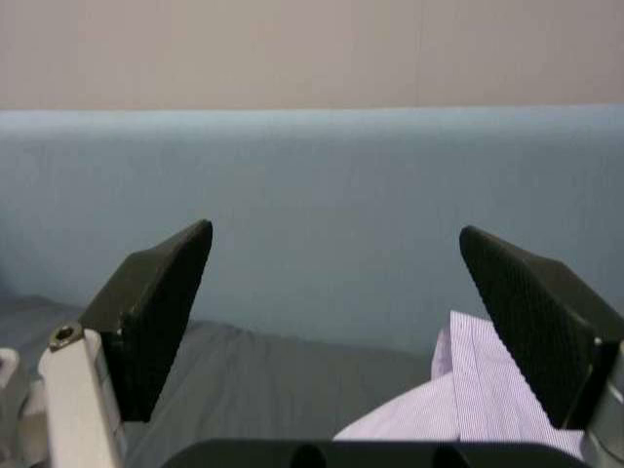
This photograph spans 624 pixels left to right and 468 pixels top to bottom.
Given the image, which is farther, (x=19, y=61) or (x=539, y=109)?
(x=19, y=61)

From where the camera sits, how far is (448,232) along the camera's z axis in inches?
24.52

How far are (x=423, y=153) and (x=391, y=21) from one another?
0.261m

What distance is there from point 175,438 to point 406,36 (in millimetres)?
727

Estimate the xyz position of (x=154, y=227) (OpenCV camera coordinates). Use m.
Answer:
(-0.361, -0.014, 0.738)

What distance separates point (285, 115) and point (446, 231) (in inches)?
14.58

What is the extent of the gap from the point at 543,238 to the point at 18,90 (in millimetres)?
1301

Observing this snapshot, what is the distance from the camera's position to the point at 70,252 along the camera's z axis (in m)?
0.809

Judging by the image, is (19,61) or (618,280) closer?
(618,280)

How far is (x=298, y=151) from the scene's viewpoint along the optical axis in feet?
2.100

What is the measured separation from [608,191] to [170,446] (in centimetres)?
79.6

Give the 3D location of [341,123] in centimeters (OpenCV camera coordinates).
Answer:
(6.5, -16.7, 62.5)

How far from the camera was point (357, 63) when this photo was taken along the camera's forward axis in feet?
2.373

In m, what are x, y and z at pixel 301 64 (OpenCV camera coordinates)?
(-0.017, -0.302, 0.745)

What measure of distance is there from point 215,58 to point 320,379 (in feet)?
2.003

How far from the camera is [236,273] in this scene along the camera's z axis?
2.371 feet

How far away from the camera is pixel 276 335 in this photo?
67.3cm

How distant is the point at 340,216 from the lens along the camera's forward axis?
651 mm

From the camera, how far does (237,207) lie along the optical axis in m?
0.689

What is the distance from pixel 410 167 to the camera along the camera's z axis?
0.606m

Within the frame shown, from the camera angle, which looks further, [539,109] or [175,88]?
[175,88]
